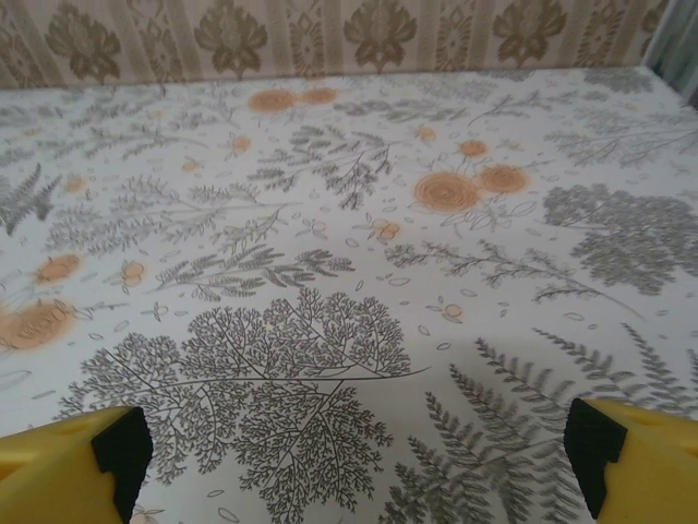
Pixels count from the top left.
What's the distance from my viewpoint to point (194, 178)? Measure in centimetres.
29.4cm
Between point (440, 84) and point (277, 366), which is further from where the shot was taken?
point (440, 84)
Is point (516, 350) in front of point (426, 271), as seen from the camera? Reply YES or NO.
YES
